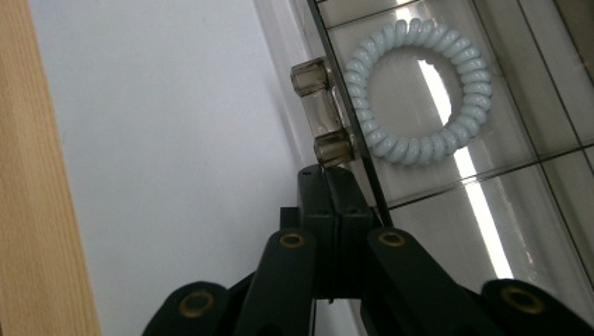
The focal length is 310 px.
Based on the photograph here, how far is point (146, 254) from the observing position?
0.11 metres

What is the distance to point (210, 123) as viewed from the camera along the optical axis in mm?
114

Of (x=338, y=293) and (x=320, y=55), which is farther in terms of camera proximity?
(x=320, y=55)

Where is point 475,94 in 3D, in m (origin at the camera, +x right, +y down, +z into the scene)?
(0.067, -0.028, 0.112)

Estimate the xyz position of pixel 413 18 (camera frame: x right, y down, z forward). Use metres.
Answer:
(0.045, -0.057, 0.114)

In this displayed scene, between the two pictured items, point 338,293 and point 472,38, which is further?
point 472,38

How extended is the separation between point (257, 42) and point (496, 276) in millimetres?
123

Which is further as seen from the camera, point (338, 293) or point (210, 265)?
point (210, 265)

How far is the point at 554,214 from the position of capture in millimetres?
109

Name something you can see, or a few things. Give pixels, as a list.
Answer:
- pale coiled hair tie (420, 90)

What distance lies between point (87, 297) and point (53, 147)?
0.07 m

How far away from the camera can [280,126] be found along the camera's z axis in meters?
0.11

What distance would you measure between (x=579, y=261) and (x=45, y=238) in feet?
0.68

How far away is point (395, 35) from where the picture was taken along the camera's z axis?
11.3cm

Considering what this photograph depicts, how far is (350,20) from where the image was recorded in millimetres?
117

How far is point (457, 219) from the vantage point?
109 millimetres

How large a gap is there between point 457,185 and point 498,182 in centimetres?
1.5

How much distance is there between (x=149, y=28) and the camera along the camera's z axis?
0.386ft
